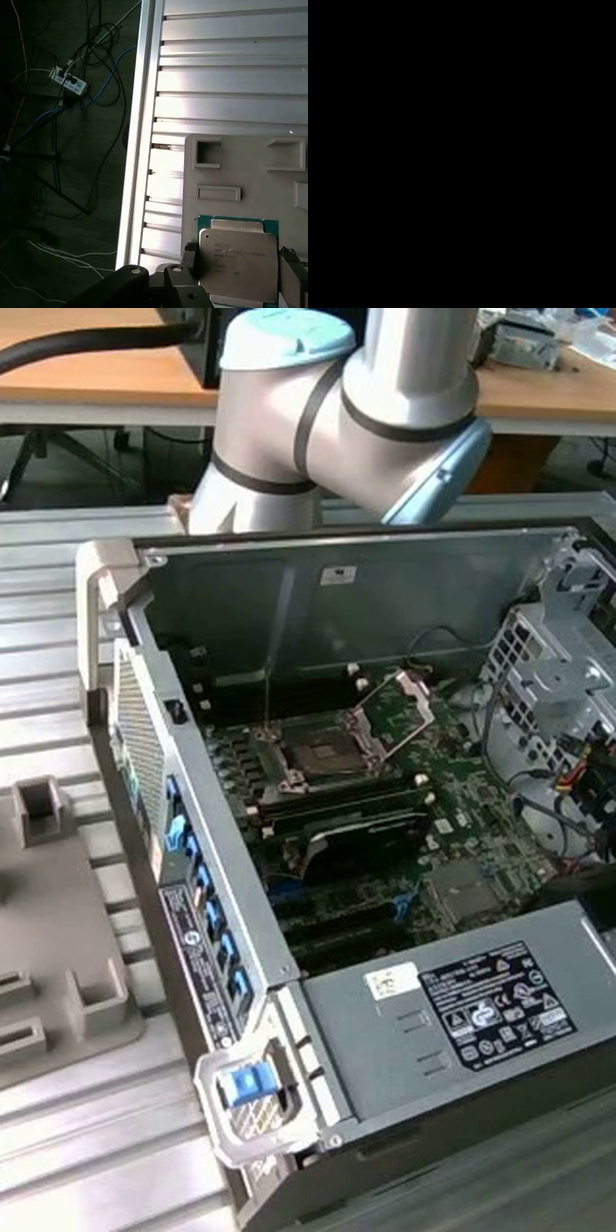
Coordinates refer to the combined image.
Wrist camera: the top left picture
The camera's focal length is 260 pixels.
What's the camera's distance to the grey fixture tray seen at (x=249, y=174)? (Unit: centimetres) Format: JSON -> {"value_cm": 33.6}
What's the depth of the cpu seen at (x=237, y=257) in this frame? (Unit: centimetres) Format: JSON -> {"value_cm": 15.3}
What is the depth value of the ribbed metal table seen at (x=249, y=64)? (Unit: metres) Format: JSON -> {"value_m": 0.356}
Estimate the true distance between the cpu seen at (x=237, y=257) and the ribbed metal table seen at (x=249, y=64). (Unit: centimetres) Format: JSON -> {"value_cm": 28.4}
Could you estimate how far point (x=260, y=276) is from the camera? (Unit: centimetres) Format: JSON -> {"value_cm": 14.7}
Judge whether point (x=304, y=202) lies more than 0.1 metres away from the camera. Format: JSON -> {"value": true}
